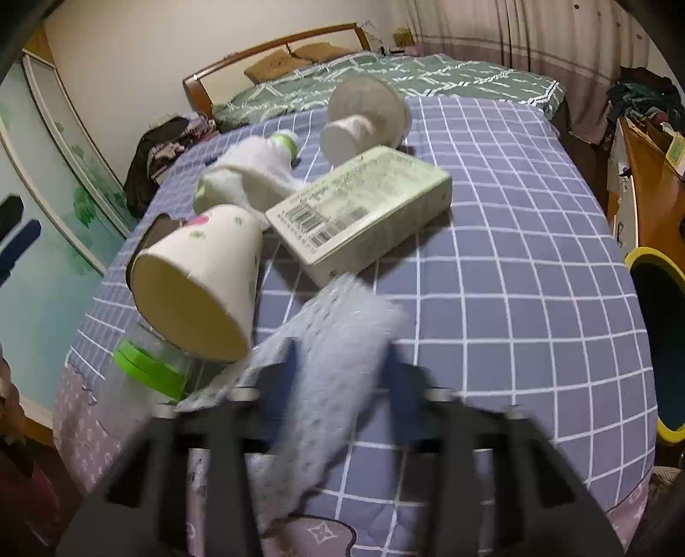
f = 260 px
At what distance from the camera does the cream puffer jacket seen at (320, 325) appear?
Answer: I'd need a view that shows the cream puffer jacket, and this one doesn't.
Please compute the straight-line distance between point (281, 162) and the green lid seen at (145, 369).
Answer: 20.2 cm
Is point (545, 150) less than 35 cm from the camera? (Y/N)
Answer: Y
